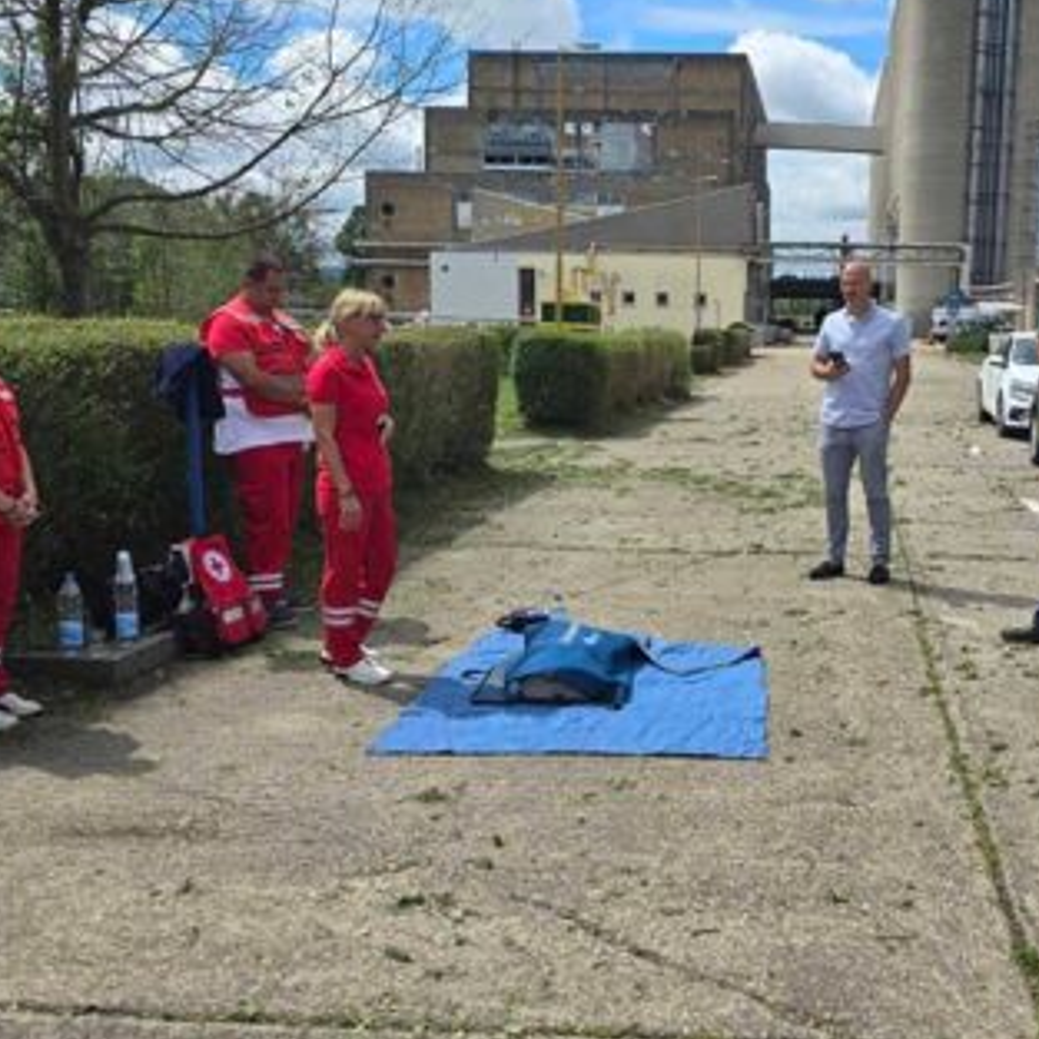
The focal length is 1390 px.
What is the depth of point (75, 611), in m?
6.258
